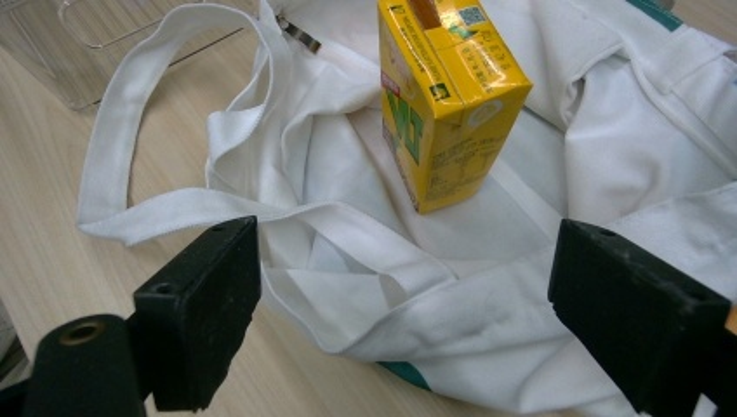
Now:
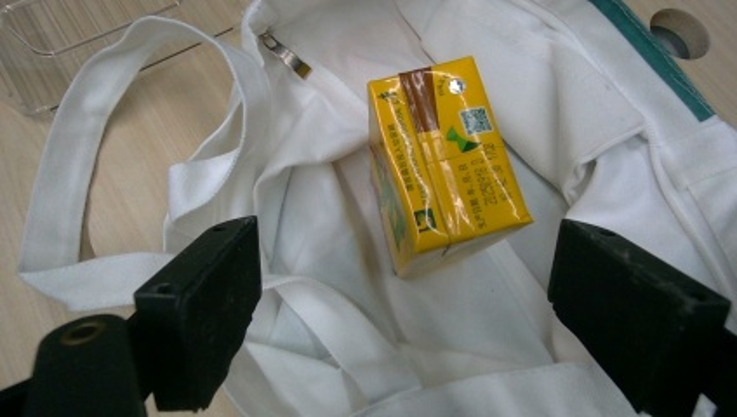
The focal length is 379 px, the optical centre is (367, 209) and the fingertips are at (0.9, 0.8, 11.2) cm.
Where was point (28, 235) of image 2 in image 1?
[82, 201]
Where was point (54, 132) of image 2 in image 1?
[101, 116]
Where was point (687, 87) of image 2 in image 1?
[654, 6]
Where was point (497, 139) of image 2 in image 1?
[492, 28]
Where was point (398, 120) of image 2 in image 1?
[407, 25]
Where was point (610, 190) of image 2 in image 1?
[603, 104]
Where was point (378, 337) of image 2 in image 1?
[409, 245]
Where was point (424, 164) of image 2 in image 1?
[433, 52]
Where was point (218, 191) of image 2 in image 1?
[251, 135]
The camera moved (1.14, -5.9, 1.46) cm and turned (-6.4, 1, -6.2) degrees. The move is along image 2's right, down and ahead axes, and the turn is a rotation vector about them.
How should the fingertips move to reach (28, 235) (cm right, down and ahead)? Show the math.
Match in image 1: (82, 201)
Lens distortion: small
Corrected for the turn = (82, 201) rotated by (6.4, -1, 6.2) degrees = (73, 126)
Shift in y = 126 - 235 = -109 px
Pixels from centre = 126 - 209 = -83 px
Depth = (focal length × move down - pixels from centre × move ahead) / shift = (379 × (-5.9) - (-83) × 1.46) / (-109) = (-2236.1 - (-121.18)) / (-109) = -2114.92 / (-109) = 19.4 cm
Right of the camera ≈ -17.5 cm
Down from the camera ≈ 1.3 cm
Offset = (right, down, depth) - fingertips = (-17.5, 1.3, 19.4) - (0.9, 0.8, 11.2) = (-18.4, 0.5, 8.2) cm
Between the fingers? no
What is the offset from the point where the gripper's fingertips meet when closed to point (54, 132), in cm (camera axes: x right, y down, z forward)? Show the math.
Match in image 1: (101, 116)
Lens distortion: small
Corrected for the turn = (101, 116) rotated by (6.4, -1, 6.2) degrees = (95, 38)
Shift in y = 38 - 132 = -94 px
Pixels from centre = 38 - 209 = -171 px
Depth = (focal length × move down - pixels from centre × move ahead) / shift = (379 × (-5.9) - (-171) × 1.46) / (-94) = (-2236.1 - (-249.66)) / (-94) = -1986.44 / (-94) = 21.1 cm
Right of the camera ≈ -17.6 cm
Down from the camera ≈ -4.4 cm
Offset = (right, down, depth) - fingertips = (-17.6, -4.4, 21.1) - (0.9, 0.8, 11.2) = (-18.5, -5.2, 9.9) cm
Between the fingers? no
